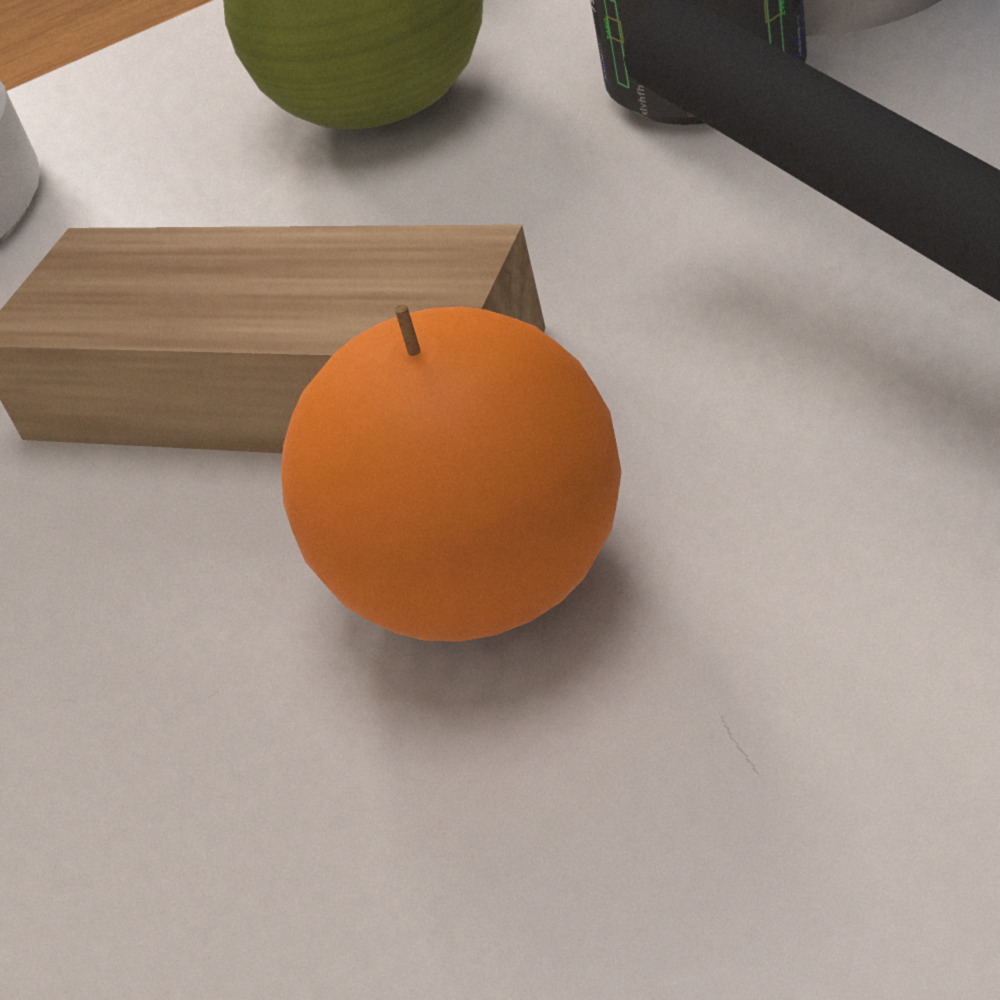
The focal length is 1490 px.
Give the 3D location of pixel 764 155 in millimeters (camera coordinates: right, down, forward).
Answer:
(58, -76, 328)

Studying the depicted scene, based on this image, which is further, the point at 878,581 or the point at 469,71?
the point at 469,71

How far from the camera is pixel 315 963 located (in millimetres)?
264

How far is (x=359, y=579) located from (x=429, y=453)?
0.030 m

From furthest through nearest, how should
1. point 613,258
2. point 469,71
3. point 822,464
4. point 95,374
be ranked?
point 469,71, point 613,258, point 95,374, point 822,464

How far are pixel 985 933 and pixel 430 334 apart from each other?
5.69 inches

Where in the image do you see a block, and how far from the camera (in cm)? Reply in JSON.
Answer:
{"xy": [225, 322], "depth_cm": 36.1}

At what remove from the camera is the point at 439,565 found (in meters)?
0.275

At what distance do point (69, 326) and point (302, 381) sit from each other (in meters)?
0.068

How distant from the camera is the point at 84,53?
92.17 inches

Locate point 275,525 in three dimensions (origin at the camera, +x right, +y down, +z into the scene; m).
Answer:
(-0.053, 0.006, 0.352)

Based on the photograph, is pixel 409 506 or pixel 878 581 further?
pixel 878 581

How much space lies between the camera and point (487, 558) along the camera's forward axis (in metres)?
0.275

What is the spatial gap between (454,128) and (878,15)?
0.449 ft

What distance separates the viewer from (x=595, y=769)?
28.2 cm

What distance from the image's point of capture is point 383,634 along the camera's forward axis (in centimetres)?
31.9

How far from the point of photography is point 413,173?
460 mm

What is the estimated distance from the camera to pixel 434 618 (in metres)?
0.284
